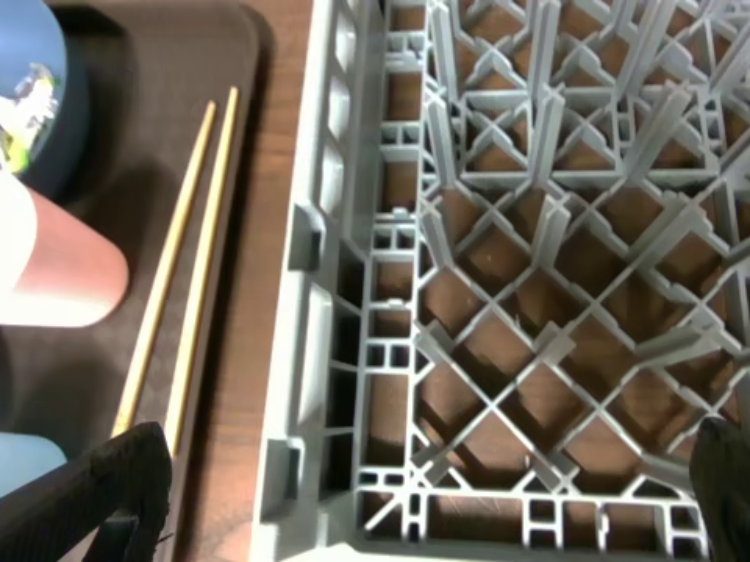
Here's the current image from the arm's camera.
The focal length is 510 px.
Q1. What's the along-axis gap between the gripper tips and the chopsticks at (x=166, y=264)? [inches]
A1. 8.5 inches

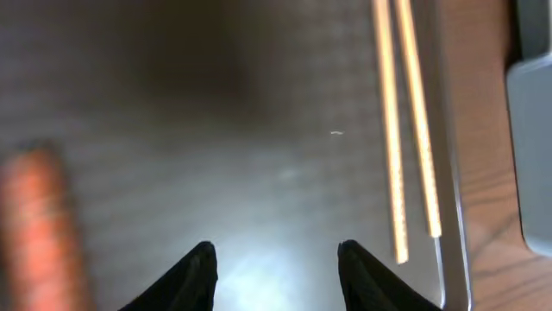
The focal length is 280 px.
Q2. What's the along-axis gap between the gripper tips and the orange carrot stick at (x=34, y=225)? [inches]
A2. 2.0 inches

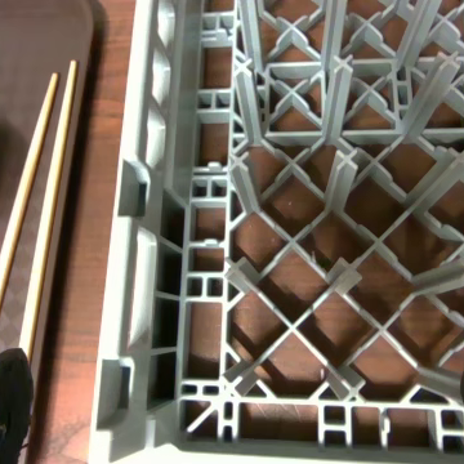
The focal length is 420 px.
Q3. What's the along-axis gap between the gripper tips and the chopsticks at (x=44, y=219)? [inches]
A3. 8.0 inches

